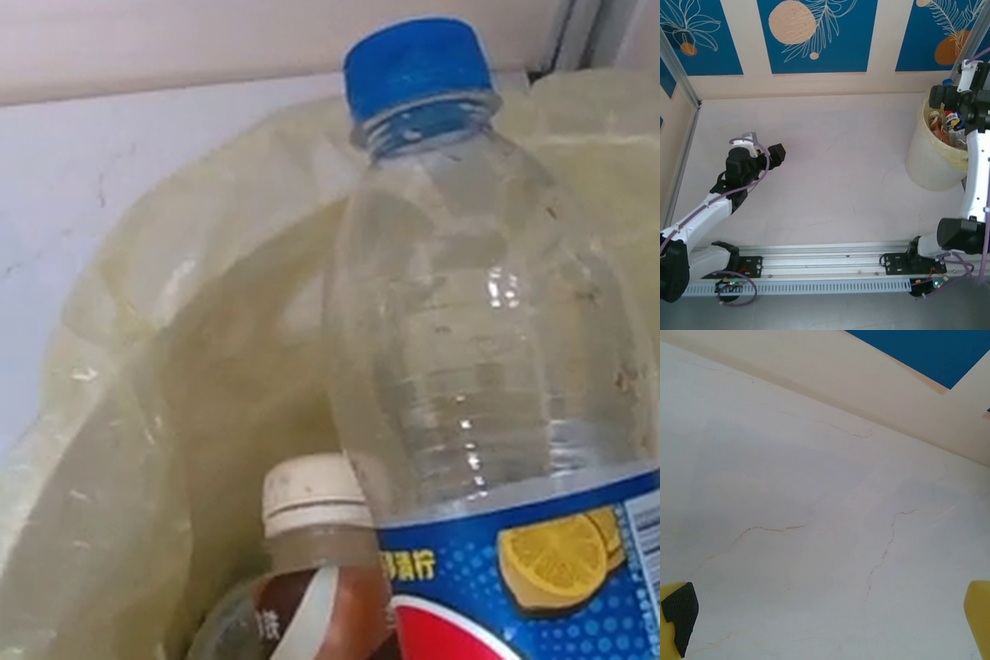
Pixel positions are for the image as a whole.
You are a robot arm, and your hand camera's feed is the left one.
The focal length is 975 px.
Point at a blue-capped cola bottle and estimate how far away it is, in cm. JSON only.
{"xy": [490, 386], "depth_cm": 16.9}
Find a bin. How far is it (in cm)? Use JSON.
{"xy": [120, 386], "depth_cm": 18.6}
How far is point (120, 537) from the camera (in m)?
0.193
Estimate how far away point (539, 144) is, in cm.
22.8
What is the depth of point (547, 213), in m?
0.184
